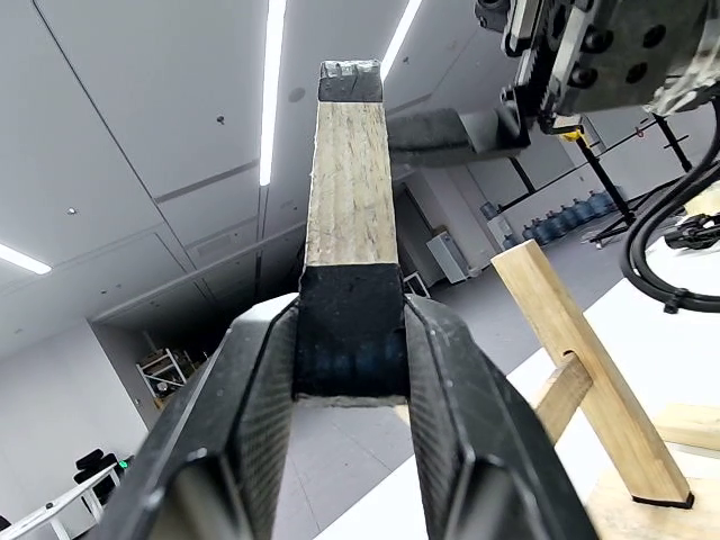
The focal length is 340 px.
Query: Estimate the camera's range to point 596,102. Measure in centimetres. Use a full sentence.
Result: Looking through the camera, point 596,102 is about 11.7 cm away.
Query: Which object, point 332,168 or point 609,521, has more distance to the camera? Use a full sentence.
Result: Comparing how far point 332,168 and point 609,521 are from the camera, the farther is point 609,521.
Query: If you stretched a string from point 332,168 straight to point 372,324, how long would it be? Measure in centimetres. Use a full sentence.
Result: The straight-line distance between point 332,168 and point 372,324 is 5.9 cm.
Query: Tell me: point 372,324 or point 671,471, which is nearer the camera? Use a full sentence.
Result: The nearer to the camera, of point 372,324 and point 671,471, is point 372,324.
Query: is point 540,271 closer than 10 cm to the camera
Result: No.
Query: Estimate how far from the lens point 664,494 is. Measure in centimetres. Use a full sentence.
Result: The distance from the camera to point 664,494 is 23.7 cm.
